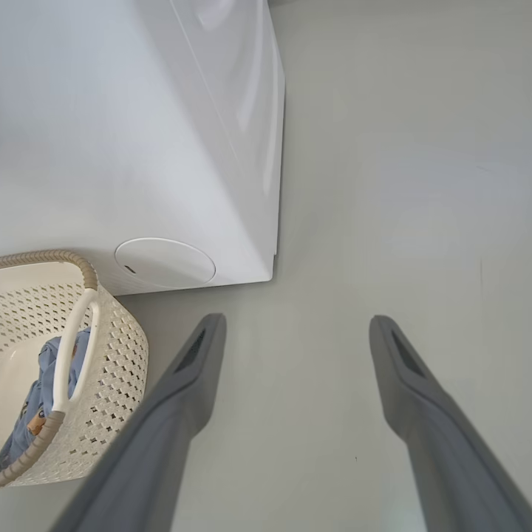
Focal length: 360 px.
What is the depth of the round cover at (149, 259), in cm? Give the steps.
True size ≈ 10.5 cm
Opposite edges: (114, 252), (214, 272)
Apparent size = √((214 − 114)² + (272 − 252)²) = 102 px
Depth = focal length × true size / apparent size = 360 × 10.5 / 102 = 37.1 cm
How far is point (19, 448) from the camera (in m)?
0.345
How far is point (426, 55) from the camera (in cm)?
58.7
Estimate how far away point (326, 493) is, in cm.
31.6
